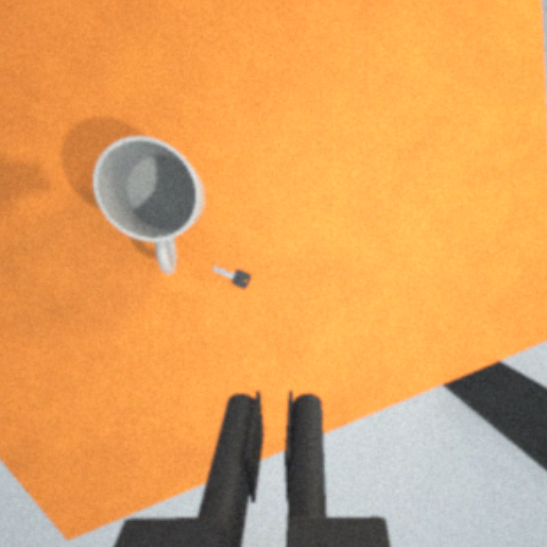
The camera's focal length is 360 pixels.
> What's the distance from my viewpoint to the mug at (x=149, y=193)?
That's 42.9 centimeters.
> Where along the depth axis is the key at (x=235, y=277), counting from the camera?
Somewhere near 45.5 centimeters.
> What distance separates point (x=429, y=16) from the camera?
It's 43.8 centimeters away.
> i need the depth for point (x=82, y=434)
Point (x=82, y=434) sits about 46.7 centimeters away.
> The mug at (x=149, y=193) is how far from the key at (x=235, y=277)?
Roughly 12.8 centimeters.
> Range to point (x=362, y=366)?
Roughly 49.9 centimeters from the viewpoint.
